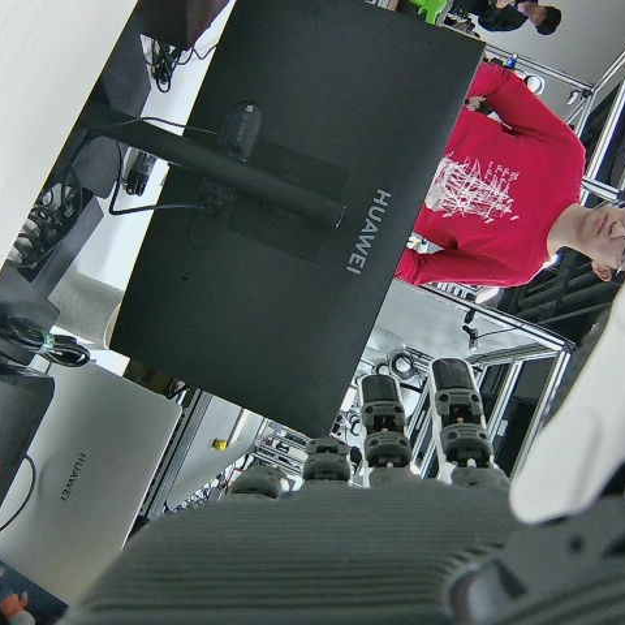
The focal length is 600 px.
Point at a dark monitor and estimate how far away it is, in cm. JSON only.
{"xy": [254, 298], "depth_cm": 75.7}
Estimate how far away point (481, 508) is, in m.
0.10
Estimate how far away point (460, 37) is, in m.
0.74
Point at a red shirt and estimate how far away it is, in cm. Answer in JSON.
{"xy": [505, 181], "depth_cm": 152.1}
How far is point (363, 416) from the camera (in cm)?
22.9
